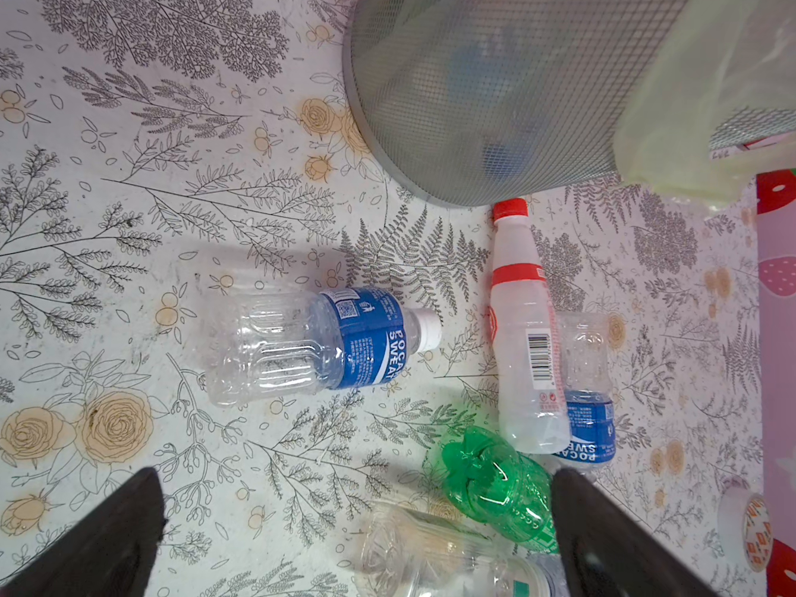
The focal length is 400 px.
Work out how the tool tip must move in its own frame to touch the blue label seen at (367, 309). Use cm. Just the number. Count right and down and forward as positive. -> 0.6, 5.4, 15.7
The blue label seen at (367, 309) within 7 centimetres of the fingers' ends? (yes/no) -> No.
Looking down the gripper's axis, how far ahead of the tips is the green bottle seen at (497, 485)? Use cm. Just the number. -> 13.3
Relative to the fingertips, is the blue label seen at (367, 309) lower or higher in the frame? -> Higher.
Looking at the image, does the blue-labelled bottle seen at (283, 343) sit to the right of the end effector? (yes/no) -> No.
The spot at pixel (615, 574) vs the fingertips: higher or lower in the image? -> Lower.
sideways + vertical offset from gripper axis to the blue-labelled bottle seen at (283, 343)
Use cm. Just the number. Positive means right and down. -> -5.3, 9.2
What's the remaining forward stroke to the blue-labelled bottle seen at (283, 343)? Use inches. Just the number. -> 6.8
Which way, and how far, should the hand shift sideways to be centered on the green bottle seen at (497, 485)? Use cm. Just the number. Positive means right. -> 10.4
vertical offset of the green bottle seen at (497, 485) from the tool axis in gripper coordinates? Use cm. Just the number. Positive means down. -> 18.4
